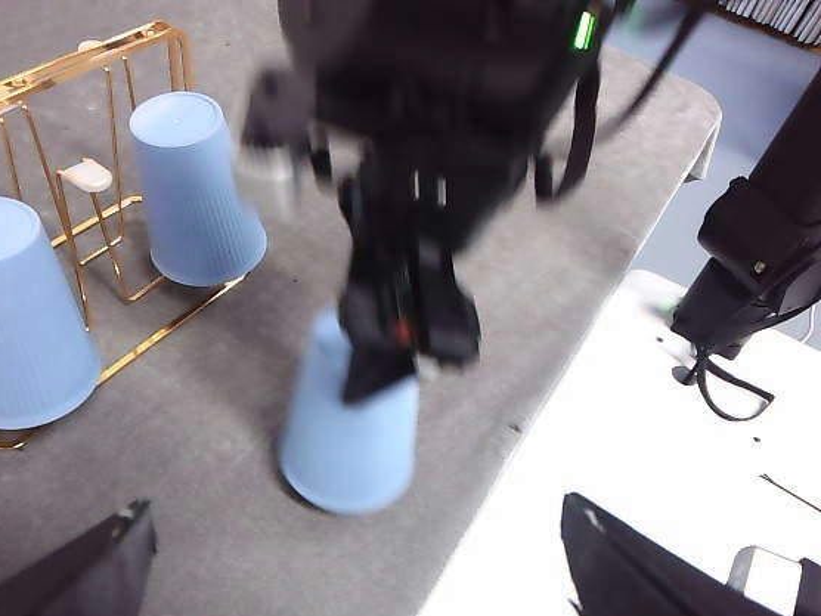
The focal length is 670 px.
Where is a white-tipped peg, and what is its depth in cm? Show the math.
Pixel: (89, 173)
Endpoints: (73, 166), (109, 188)
Size in pixels = √((109 - 73)² + (188 - 166)²) = 42 px
Physical size ≈ 2.4 cm
Depth = focal length × physical size / size in pixels = 670 × 2.4 / 42 = 38.3 cm
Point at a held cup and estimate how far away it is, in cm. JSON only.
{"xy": [346, 429], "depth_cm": 35.2}
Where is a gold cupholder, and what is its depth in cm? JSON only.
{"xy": [24, 89], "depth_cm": 36.3}
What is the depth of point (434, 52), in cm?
21.6
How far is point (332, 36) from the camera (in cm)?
22.3
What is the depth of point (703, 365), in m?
0.54
